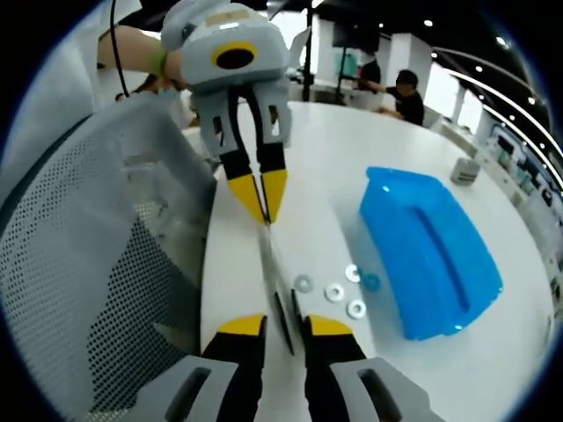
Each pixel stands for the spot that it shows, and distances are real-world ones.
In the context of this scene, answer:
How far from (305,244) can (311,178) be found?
10.7cm

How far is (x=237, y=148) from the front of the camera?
0.134 meters

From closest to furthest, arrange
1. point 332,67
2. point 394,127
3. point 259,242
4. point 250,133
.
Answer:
point 259,242, point 250,133, point 394,127, point 332,67

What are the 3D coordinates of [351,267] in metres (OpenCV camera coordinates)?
(0.059, 0.038, 0.153)

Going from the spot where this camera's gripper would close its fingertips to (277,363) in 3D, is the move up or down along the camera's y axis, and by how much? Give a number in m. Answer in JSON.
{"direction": "down", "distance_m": 0.032}

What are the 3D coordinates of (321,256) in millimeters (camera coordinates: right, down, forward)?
(33, 28, 161)

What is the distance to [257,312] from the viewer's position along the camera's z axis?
0.124 m

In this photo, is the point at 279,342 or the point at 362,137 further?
the point at 362,137

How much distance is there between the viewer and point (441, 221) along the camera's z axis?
0.561ft

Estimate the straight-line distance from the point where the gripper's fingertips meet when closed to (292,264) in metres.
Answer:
0.040

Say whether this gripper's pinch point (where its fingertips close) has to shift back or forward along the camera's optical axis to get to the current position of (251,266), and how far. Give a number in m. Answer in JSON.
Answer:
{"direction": "forward", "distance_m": 0.024}

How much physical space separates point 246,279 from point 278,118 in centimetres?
13.1

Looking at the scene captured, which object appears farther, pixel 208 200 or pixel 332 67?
pixel 332 67

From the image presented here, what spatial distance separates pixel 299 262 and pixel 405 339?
0.385 feet

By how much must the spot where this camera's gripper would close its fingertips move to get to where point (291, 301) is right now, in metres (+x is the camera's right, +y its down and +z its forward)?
(0.002, -0.004, 0.007)

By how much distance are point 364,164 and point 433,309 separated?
25.3 centimetres

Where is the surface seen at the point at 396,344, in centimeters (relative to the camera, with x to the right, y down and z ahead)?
(8.9, 9.5, 10.6)

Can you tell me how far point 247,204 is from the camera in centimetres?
15.4

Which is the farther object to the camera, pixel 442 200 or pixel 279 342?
pixel 442 200

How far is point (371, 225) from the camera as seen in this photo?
17.6cm

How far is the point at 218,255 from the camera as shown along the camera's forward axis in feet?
0.507

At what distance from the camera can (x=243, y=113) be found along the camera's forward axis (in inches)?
17.98

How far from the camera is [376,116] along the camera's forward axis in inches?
23.45

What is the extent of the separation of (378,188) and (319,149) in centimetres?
18.2

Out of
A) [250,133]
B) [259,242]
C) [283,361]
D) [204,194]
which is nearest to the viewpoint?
[283,361]

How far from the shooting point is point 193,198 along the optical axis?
7.98 inches

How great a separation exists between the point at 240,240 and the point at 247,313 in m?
0.068
